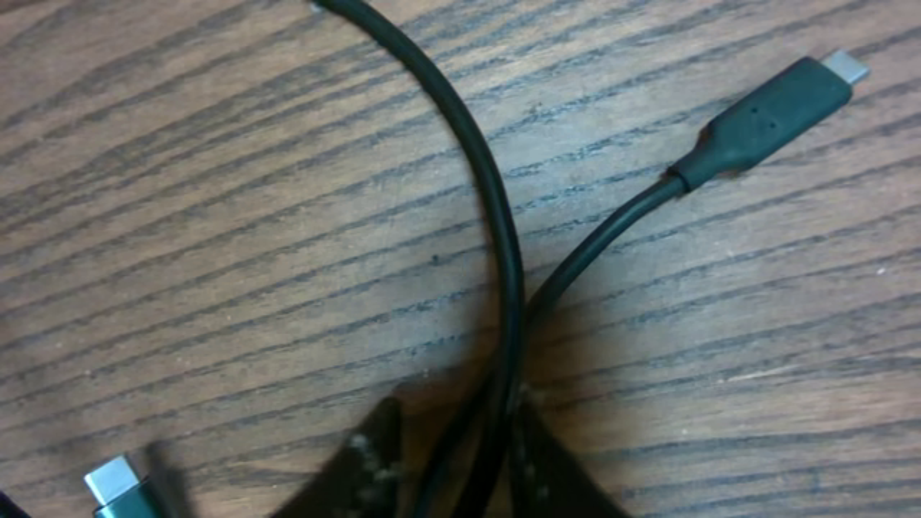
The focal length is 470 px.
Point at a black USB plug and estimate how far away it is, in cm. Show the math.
Location: (808, 91)
Edge pixels: (681, 178), (856, 59)
Apparent span = √((856 - 681)² + (178 - 59)²) = 212 px
True span ≈ 4.3 cm
Depth = focal length × true span / apparent span = 470 × 4.3 / 212 = 9.5 cm
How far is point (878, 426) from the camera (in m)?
0.090
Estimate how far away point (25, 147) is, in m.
0.116
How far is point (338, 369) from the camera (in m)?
0.103
